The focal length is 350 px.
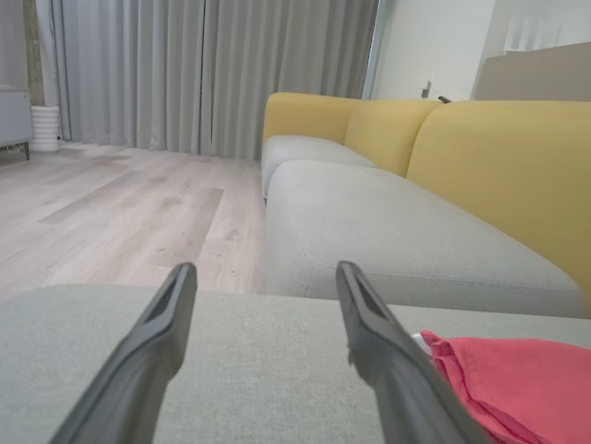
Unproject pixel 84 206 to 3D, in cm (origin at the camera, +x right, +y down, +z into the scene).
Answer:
(-102.6, -7.7, 163.5)

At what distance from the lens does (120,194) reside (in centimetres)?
189.1

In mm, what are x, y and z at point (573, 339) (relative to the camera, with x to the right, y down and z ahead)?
(302, 128, 393)

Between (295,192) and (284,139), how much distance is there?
1442 millimetres

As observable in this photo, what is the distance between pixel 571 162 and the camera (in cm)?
81.7

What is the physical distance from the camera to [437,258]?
654mm

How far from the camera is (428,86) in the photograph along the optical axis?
219.1 cm

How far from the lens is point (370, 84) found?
3313 millimetres

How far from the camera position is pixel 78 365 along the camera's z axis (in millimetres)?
254

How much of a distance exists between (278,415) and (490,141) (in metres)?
1.11

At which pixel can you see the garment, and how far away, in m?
(558, 395), 0.229 m

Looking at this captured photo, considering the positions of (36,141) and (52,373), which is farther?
(36,141)

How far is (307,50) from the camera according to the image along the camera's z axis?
10.996 ft

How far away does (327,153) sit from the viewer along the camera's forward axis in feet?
6.32

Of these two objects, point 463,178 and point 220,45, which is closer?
point 463,178

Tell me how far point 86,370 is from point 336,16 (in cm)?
365.7

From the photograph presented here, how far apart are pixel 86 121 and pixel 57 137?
2.031ft

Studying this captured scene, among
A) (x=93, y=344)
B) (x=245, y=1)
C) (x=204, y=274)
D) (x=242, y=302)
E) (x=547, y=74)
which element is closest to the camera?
(x=93, y=344)
